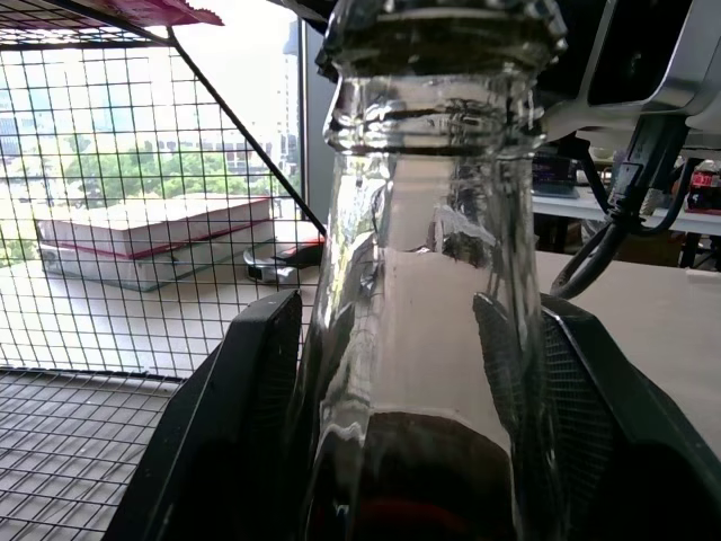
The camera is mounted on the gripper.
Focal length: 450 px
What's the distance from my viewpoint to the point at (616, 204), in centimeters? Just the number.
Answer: 12.6
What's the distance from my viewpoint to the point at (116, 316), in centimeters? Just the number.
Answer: 35.7
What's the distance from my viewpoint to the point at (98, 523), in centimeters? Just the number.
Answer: 18.7
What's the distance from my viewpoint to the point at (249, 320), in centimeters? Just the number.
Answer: 7.8
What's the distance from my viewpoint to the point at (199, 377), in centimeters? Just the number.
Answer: 6.9
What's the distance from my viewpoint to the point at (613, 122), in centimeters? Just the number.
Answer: 13.4
